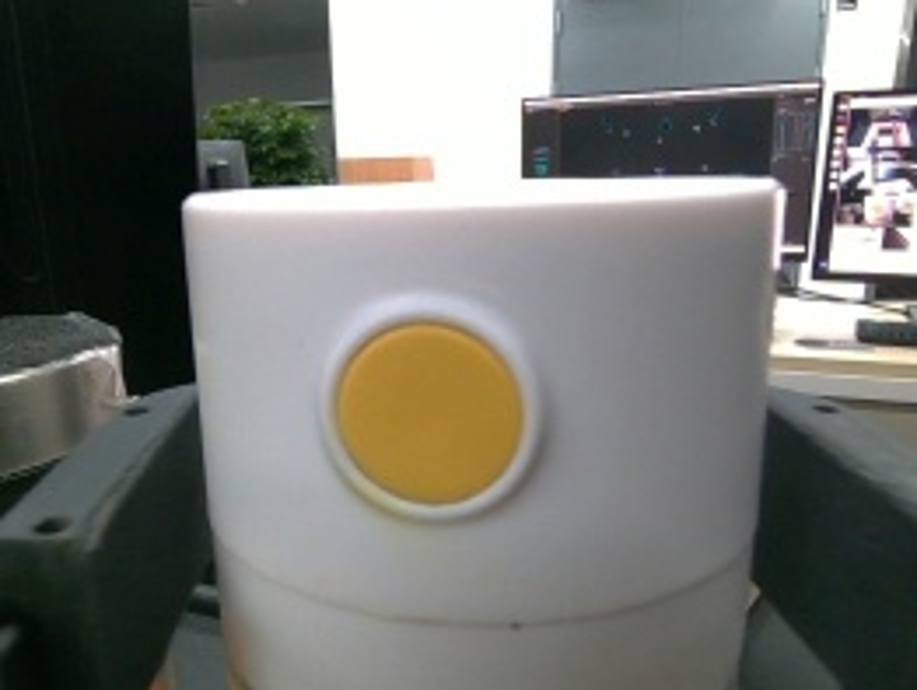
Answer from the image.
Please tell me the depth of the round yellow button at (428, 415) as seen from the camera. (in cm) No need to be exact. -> ~6 centimetres.
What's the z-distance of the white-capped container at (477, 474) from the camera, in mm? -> ~62 millimetres.
